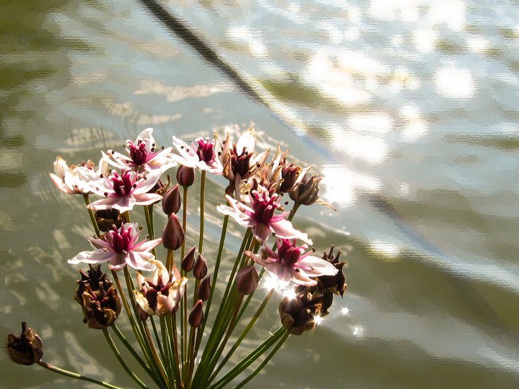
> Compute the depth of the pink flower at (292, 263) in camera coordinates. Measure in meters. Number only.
0.270
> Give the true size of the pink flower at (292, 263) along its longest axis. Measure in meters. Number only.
0.025
